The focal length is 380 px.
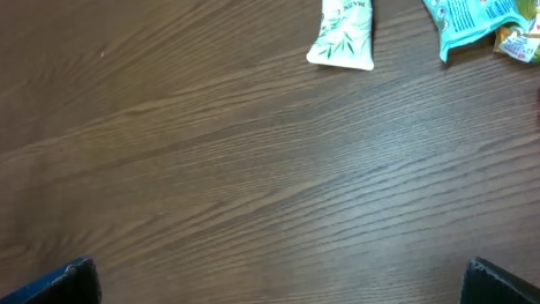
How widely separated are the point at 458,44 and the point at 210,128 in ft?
1.000

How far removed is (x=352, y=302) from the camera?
397 mm

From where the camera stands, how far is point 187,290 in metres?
0.478

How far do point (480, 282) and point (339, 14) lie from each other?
0.367 metres

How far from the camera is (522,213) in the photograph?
345mm

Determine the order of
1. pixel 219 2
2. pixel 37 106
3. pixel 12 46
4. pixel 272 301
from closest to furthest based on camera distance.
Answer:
pixel 272 301 → pixel 219 2 → pixel 37 106 → pixel 12 46

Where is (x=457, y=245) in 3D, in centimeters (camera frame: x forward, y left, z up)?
(36.4, -18.4, -9.1)

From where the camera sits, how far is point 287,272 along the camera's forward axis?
1.407 feet

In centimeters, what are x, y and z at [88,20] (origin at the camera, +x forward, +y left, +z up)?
(61.6, 30.1, 21.8)

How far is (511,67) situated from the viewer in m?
0.362

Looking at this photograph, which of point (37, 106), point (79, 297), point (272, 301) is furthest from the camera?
point (37, 106)

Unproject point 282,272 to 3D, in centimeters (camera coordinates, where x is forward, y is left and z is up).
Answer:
(43.2, -1.4, -13.7)

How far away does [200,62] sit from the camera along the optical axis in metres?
0.514

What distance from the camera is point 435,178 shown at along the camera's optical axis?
1.242 feet

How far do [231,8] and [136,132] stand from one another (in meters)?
0.221

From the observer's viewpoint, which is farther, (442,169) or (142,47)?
(142,47)

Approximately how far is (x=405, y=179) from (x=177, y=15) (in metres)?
0.390

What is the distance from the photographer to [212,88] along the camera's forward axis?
0.500 m

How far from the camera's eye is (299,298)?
42.1 cm

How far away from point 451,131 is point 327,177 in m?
0.139

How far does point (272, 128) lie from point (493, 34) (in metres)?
0.258

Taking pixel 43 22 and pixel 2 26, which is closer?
pixel 43 22

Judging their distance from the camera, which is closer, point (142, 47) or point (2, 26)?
point (142, 47)
